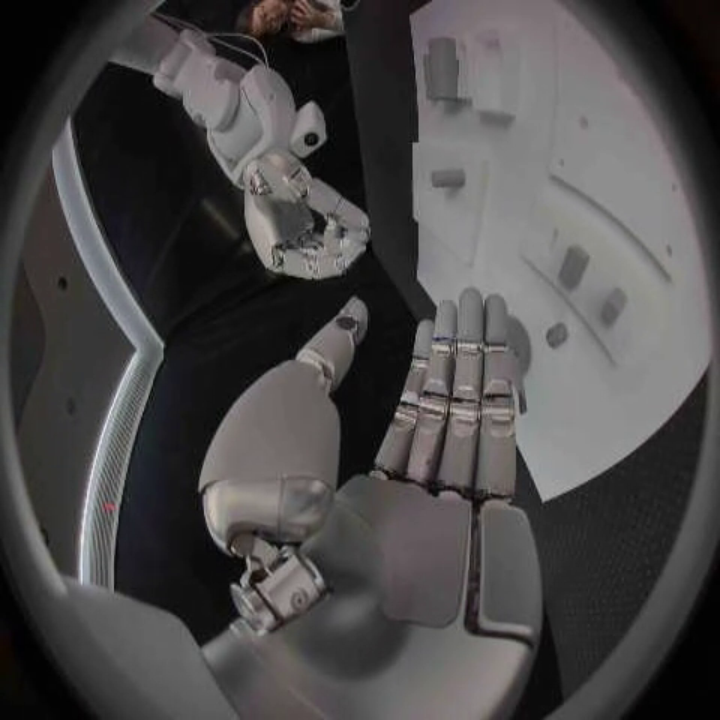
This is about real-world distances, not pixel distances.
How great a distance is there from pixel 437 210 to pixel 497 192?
4.21 inches

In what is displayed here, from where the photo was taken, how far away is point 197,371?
1.254 metres

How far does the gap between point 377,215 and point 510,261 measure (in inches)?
19.92

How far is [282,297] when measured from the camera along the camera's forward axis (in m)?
1.498

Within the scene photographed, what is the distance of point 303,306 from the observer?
4.564ft

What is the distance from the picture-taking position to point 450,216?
0.734ft

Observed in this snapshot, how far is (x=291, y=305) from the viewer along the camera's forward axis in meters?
1.427

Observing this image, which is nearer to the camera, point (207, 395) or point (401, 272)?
point (401, 272)

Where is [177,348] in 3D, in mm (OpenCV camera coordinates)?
(-1724, -98, 1449)

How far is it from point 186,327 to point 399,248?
2.015 m

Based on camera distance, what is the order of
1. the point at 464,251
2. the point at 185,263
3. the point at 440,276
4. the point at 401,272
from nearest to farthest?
the point at 464,251 → the point at 440,276 → the point at 401,272 → the point at 185,263

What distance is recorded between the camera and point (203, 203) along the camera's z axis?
0.914 metres

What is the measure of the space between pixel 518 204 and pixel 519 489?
30.3 cm

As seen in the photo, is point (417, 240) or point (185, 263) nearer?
point (417, 240)

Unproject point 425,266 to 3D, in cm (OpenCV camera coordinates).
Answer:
(12.2, -15.1, 37.6)

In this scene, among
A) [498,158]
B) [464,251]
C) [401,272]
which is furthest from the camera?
[401,272]

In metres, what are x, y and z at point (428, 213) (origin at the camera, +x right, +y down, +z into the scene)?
(0.099, -0.181, 0.272)

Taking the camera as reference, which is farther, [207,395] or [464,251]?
[207,395]

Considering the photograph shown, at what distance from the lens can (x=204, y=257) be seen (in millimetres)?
1158

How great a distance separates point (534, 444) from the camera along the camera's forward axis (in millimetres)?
188

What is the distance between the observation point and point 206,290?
1.335 meters

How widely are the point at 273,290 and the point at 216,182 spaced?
81.6cm

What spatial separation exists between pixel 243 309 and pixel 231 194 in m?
0.772
